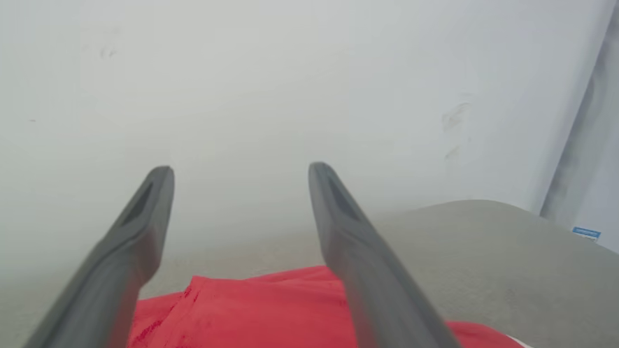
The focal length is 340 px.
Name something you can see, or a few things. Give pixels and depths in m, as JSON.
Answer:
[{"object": "garment", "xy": [245, 329], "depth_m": 0.300}]

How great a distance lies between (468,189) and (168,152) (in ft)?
2.548

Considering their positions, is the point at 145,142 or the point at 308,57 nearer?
the point at 145,142

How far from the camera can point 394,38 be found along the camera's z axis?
66.9 cm

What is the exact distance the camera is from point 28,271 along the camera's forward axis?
0.483 metres

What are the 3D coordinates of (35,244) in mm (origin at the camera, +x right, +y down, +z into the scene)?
(-419, 111, 474)

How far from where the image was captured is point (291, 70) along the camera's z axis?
0.584 metres

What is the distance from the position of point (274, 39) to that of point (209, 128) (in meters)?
0.182

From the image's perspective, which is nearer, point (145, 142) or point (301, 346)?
point (301, 346)

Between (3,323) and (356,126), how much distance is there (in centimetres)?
61.1

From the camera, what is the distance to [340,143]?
0.695 metres

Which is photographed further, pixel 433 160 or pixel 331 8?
pixel 433 160

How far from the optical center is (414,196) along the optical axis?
86.5cm

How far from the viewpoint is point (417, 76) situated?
73.4 centimetres

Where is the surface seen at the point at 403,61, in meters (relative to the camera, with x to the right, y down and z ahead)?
(0.186, -0.226, 0.702)

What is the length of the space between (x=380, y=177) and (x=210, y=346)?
22.46 inches

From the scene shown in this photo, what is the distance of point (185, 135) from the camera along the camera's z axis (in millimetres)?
531

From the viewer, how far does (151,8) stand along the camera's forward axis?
439 millimetres
